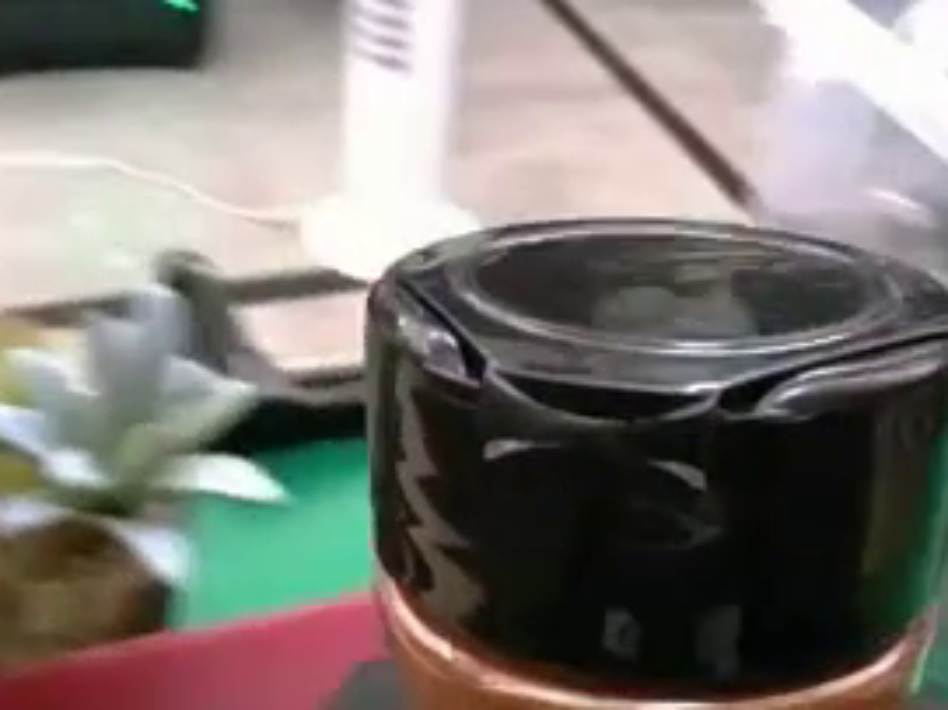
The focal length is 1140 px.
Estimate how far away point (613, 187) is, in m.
2.291
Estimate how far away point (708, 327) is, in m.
0.074
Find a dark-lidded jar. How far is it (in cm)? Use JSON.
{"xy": [673, 403], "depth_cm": 6.6}
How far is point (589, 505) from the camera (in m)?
0.068
